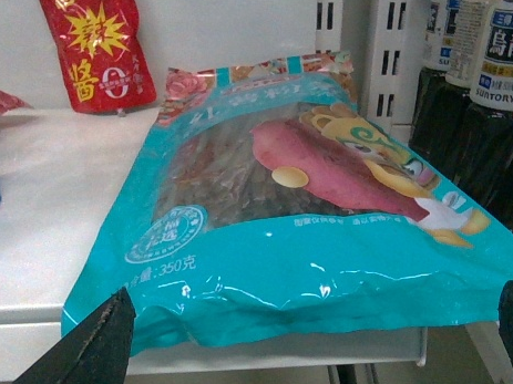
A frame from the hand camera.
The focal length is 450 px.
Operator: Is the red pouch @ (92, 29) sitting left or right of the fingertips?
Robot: left
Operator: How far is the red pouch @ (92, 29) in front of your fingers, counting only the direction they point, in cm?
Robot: ~40.3cm
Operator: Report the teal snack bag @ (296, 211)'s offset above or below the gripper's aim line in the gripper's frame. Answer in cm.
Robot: down by 3.8cm
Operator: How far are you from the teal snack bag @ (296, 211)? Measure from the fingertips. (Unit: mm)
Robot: ~114mm
